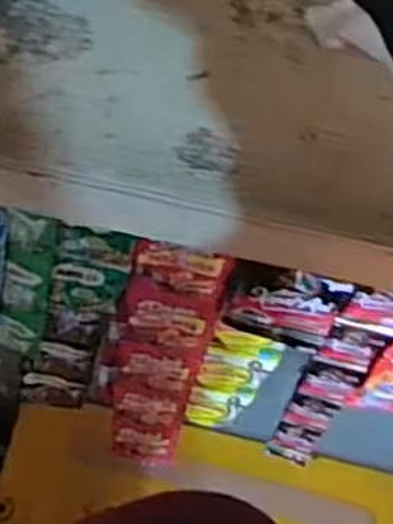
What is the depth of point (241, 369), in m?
0.962
